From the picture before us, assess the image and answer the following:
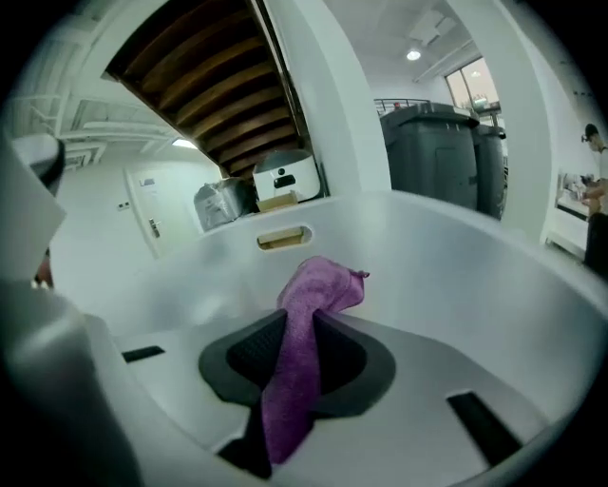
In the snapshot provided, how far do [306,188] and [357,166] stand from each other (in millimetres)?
711

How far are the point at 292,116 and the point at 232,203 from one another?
1204 mm

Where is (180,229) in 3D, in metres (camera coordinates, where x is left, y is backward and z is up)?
(2.339, -2.251, 0.193)

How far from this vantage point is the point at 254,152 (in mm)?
1871

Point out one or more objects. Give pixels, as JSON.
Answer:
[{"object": "basket", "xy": [437, 256]}, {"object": "purple towel", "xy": [318, 285]}]

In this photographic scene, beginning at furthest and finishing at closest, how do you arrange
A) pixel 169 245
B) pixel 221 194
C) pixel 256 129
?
pixel 169 245, pixel 256 129, pixel 221 194

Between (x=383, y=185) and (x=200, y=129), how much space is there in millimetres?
1995

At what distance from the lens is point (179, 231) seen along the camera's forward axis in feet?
7.310

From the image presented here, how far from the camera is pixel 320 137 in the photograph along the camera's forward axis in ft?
2.882

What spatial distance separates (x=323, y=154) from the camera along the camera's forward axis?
99.0 cm

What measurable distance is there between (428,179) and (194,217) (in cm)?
360.9

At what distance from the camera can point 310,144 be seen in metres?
1.850

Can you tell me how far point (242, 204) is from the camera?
133.5 centimetres

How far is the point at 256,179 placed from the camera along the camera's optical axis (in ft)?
3.552

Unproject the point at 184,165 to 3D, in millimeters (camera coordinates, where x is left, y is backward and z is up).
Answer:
(2635, -2459, 1677)

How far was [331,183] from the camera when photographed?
103.2cm

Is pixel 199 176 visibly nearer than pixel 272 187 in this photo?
No
